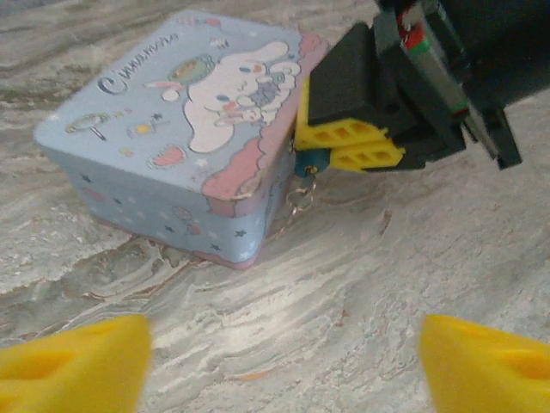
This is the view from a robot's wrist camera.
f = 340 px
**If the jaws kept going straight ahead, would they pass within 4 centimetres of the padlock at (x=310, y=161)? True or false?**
True.

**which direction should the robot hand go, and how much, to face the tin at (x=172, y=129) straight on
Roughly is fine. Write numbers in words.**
Left: six centimetres, up: three centimetres.

